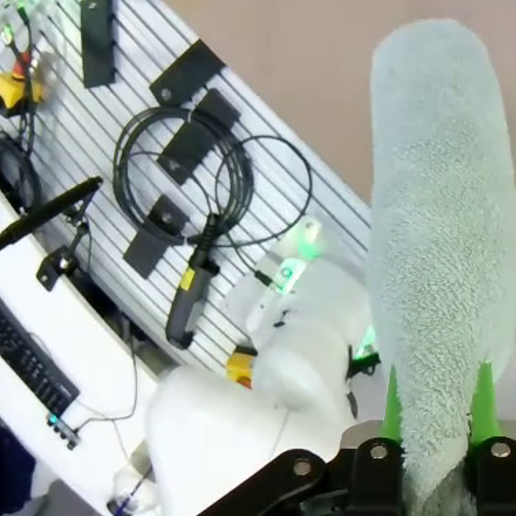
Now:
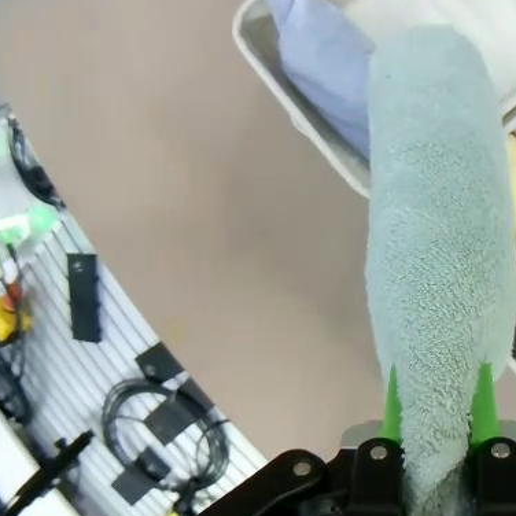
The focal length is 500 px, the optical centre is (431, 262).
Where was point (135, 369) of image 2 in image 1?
[148, 100]
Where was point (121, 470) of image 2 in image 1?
[134, 233]
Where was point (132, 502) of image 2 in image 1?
[146, 275]
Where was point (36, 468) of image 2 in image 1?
[43, 257]
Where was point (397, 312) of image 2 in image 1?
moved
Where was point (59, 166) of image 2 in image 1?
out of view
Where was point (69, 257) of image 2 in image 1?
[82, 4]
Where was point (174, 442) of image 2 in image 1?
[192, 177]
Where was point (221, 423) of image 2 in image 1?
[245, 142]
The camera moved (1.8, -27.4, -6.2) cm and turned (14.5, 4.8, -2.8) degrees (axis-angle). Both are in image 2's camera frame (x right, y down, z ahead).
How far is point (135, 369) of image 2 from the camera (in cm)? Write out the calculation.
Match in image 1: (148, 100)
Lens distortion: too large to triangulate
Depth by eye ≈ 71.4 cm
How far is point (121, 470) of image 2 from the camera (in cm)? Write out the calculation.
Match in image 1: (134, 233)
Lens distortion: too large to triangulate
Depth by eye ≈ 73.6 cm
